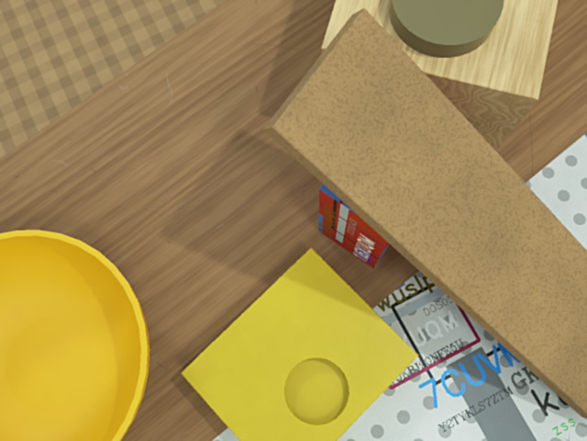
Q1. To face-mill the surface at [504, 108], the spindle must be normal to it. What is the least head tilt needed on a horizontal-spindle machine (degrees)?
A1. 0

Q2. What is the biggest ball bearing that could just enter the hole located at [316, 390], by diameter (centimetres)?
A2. 3.4

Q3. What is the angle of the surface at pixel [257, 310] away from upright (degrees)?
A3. 90

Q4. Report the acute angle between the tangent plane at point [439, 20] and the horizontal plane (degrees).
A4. 0

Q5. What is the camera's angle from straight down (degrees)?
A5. 15

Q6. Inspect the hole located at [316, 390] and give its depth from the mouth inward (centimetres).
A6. 0.7

